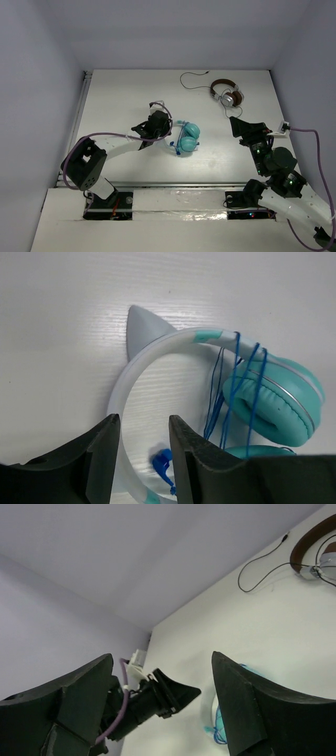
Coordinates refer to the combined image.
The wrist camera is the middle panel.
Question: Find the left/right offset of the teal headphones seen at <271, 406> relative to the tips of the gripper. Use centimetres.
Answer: 10.2 to the right

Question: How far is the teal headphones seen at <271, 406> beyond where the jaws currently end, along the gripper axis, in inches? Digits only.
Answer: 1.0

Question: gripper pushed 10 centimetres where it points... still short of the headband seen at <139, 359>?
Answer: no

